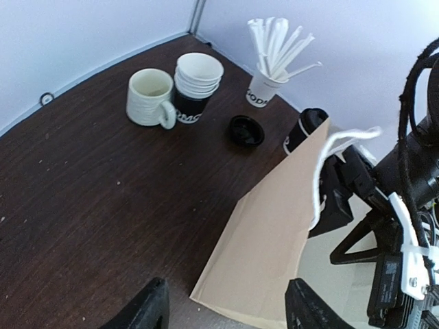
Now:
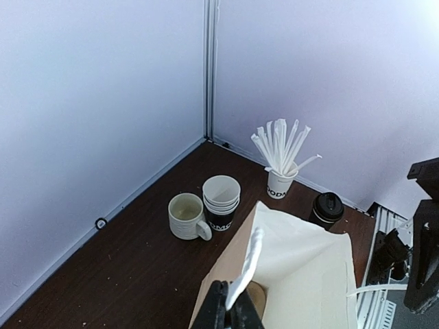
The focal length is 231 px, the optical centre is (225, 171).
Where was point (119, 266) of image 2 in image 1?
[56, 148]
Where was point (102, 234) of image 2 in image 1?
[45, 111]
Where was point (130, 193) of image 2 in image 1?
[89, 70]
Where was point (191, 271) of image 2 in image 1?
[142, 162]
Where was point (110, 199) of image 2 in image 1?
[63, 71]
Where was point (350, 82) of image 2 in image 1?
[368, 9]
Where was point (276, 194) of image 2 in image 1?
[256, 100]
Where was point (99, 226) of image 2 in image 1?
[44, 102]
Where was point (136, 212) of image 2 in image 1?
[91, 89]
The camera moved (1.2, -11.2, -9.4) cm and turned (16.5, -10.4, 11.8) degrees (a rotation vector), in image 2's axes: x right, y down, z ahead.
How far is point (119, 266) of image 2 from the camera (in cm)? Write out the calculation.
In image 1: (56, 148)
Lens distortion: too large to triangulate
Estimated depth ≈ 51.8 cm
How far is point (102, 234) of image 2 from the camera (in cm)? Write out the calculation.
In image 1: (45, 111)
Lens distortion: too large to triangulate
Estimated depth ≈ 58.0 cm
